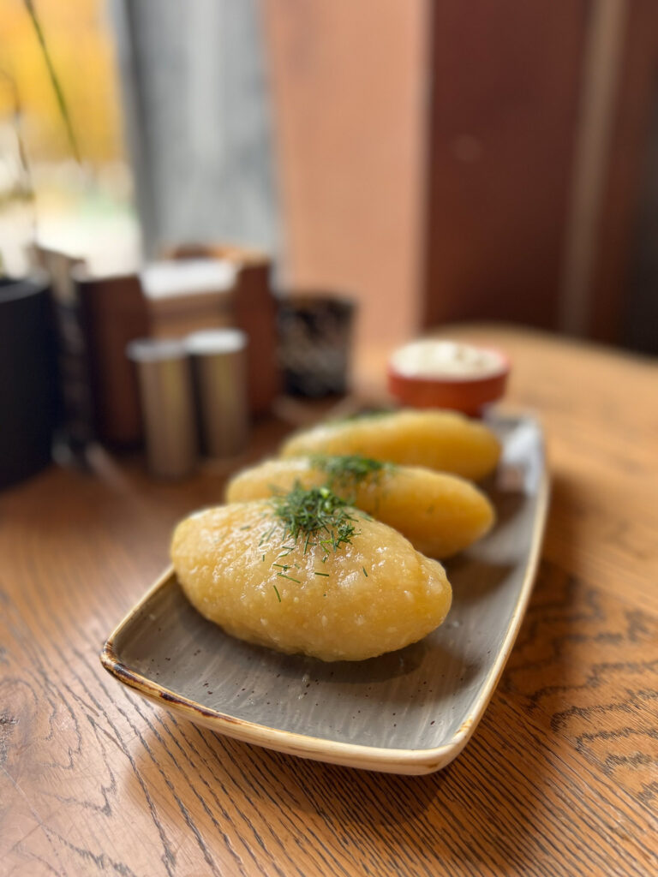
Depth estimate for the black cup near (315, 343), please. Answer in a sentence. I'd say 70.1 cm.
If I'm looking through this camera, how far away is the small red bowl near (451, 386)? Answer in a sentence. That's 57.6 cm.
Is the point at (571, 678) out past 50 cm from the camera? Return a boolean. false
